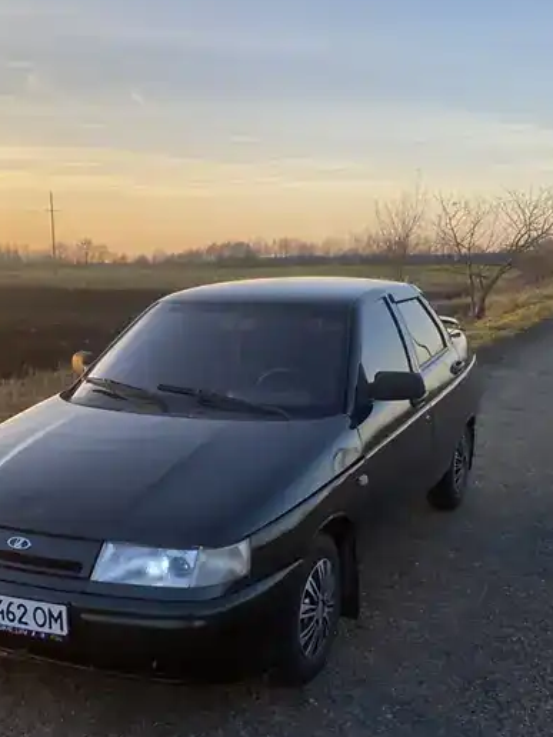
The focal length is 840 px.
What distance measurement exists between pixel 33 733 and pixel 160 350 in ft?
6.90

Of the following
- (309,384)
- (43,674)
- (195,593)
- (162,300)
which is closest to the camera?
(195,593)

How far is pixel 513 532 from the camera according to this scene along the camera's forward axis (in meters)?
5.51

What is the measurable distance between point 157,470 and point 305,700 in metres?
1.10

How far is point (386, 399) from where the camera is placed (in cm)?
413

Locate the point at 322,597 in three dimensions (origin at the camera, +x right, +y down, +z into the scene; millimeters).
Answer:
(194, 970, 3524)

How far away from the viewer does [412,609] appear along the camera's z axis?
4.25 m

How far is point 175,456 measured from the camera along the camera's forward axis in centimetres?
342

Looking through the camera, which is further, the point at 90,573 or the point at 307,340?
the point at 307,340

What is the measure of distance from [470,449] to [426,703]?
3.31 metres

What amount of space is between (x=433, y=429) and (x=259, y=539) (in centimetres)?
236

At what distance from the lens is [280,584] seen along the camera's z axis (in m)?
3.12

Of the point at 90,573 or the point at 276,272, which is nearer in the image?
the point at 90,573

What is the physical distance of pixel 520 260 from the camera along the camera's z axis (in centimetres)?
2635

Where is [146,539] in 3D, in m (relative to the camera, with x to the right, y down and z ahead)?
(-0.45, 0.60, 2.90)

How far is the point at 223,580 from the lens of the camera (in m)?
2.91

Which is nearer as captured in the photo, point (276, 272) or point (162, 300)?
point (162, 300)

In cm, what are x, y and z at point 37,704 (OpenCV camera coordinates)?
(-94, 132, 319)

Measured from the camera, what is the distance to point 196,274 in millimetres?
62219

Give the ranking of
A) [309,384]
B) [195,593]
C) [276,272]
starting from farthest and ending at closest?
1. [276,272]
2. [309,384]
3. [195,593]

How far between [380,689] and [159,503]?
1.26m

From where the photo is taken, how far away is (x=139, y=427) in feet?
12.4

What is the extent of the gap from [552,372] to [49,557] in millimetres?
11120
